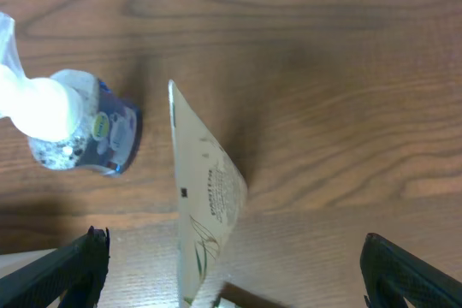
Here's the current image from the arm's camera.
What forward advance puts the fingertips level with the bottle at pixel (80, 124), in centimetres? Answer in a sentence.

In the gripper's forward direction, the gap from the tips to the bottle at pixel (80, 124) measures 12 centimetres.

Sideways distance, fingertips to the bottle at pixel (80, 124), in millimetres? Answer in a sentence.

To be in line with the bottle at pixel (80, 124), the fingertips should slide 113 millimetres left.

